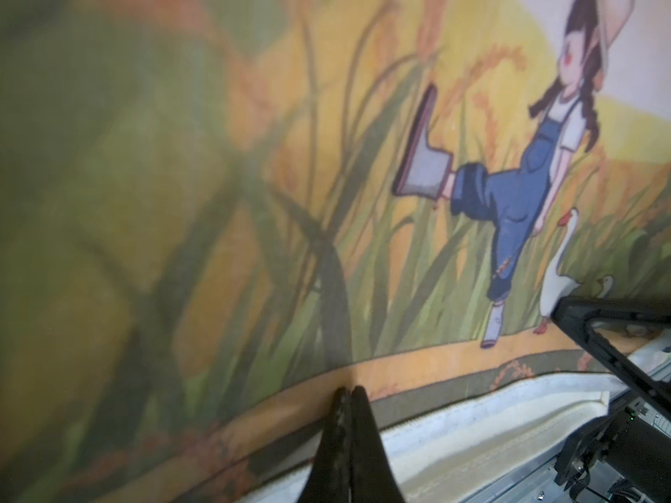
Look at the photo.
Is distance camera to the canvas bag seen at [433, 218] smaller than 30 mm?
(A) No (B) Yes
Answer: (A) No
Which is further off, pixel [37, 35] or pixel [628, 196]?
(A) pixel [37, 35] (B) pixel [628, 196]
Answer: (B) pixel [628, 196]
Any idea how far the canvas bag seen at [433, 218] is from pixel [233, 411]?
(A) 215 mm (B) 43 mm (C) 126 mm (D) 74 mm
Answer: (D) 74 mm
